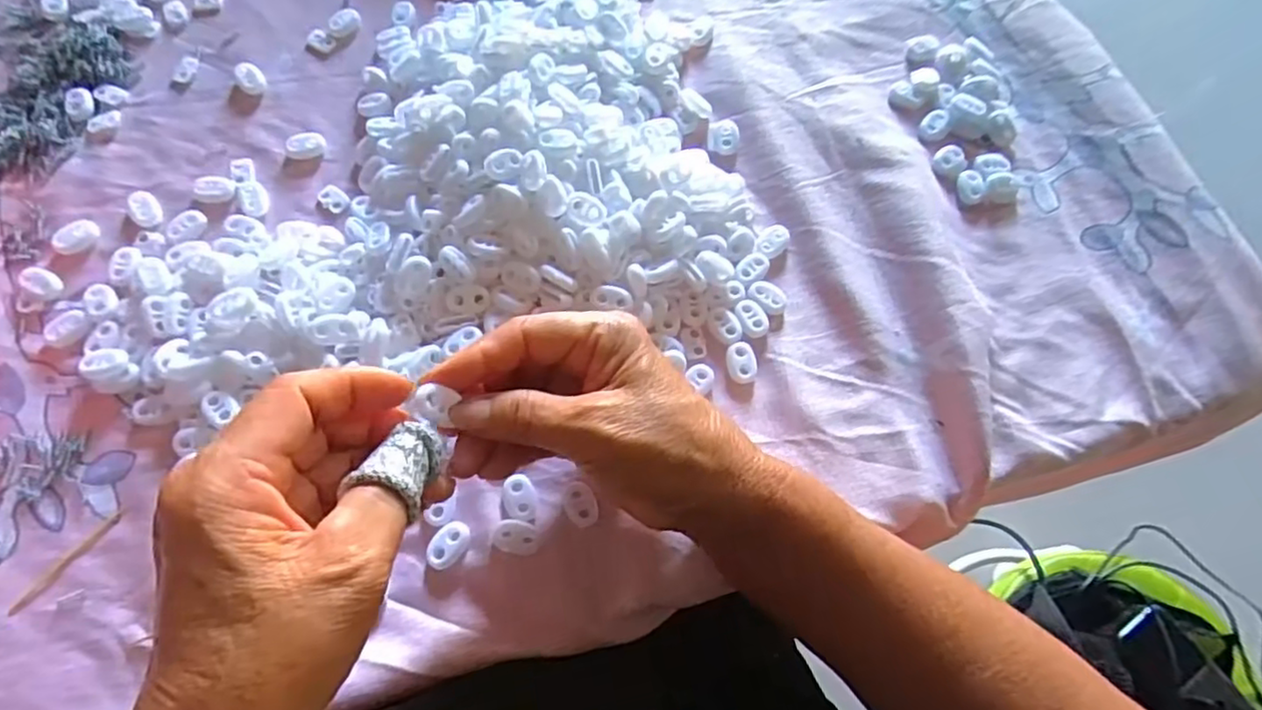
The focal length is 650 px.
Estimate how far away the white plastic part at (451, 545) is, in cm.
30.9
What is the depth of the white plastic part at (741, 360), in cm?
34.7
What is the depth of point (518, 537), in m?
0.307
